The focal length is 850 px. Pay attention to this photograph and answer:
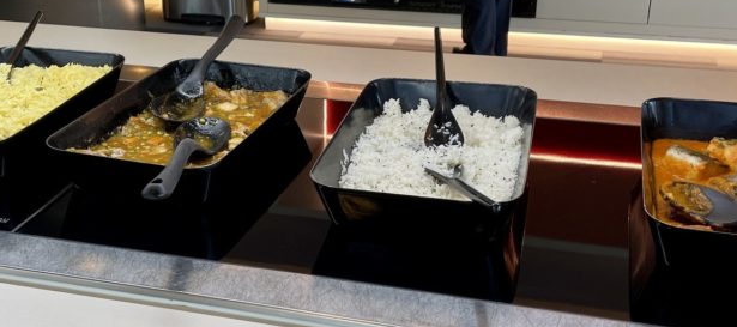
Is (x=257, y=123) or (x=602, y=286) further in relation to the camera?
(x=257, y=123)

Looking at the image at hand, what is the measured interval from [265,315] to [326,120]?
1.36ft

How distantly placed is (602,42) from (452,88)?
3233mm

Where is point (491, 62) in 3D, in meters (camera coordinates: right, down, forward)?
(0.19, -0.16, 1.35)

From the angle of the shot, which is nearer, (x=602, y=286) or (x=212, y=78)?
(x=602, y=286)

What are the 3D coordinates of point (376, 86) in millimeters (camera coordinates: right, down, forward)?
(10, -95, 1055)

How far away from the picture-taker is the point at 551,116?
1.14m

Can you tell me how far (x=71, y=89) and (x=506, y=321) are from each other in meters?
0.64

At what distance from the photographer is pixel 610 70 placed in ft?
4.38

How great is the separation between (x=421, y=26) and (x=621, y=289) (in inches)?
129

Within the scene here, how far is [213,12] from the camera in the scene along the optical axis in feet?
14.0

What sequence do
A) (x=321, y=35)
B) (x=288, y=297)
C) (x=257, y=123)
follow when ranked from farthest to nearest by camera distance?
(x=321, y=35)
(x=257, y=123)
(x=288, y=297)

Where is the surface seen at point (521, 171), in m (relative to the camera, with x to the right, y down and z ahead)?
(0.15, 0.01, 0.88)

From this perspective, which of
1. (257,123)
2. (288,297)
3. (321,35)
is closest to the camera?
(288,297)

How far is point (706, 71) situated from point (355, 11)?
115 inches

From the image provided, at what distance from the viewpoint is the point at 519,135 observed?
3.20 feet

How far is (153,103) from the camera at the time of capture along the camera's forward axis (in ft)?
3.46

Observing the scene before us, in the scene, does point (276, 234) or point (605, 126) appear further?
point (605, 126)

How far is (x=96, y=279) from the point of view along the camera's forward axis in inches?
32.2

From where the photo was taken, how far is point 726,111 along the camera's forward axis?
0.98 m

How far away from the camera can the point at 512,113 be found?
1036 millimetres

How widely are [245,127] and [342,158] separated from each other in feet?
0.48

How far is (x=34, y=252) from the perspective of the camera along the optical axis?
2.80 ft
